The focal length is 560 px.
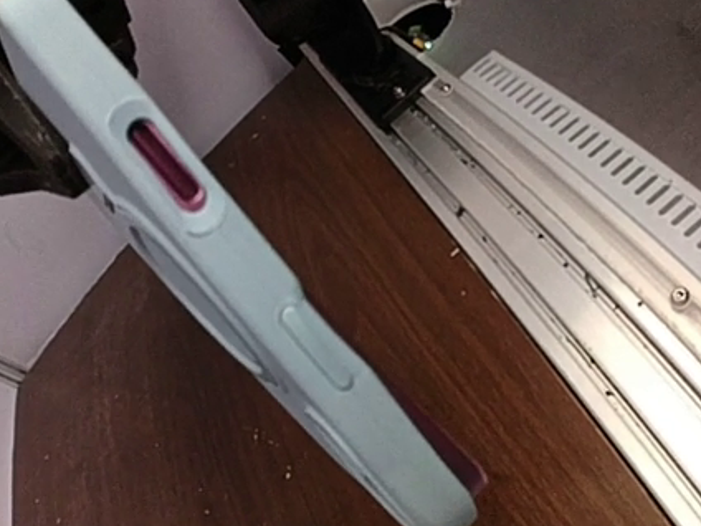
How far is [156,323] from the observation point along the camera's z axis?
0.579 m

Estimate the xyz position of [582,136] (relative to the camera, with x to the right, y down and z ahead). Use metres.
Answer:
(0.151, -0.085, 0.338)

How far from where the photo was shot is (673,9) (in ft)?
1.105

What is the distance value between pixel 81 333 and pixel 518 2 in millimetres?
671

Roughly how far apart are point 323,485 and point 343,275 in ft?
0.516

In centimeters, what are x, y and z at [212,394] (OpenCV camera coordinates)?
(-11.9, 11.0, 45.6)

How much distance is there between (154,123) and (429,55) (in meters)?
0.455

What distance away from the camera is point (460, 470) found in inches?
4.01

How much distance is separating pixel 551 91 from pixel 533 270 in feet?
0.486

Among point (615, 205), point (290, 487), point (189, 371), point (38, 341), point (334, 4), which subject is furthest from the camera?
point (38, 341)

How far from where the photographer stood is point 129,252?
725 millimetres

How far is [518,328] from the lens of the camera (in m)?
0.305

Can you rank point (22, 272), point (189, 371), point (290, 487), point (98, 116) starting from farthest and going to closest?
1. point (22, 272)
2. point (189, 371)
3. point (290, 487)
4. point (98, 116)

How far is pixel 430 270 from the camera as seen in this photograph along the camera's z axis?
1.211 feet

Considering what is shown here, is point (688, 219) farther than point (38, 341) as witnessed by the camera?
No

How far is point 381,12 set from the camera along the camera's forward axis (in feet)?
1.965

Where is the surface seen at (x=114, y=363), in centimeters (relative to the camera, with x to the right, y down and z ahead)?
(-27.5, 11.3, 60.3)

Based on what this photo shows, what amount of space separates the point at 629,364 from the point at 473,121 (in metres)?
0.232

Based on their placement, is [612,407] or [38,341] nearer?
[612,407]

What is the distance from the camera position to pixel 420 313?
357 mm

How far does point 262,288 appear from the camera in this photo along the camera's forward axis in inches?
3.55

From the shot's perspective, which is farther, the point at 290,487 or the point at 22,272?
the point at 22,272

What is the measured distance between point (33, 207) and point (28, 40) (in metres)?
0.764
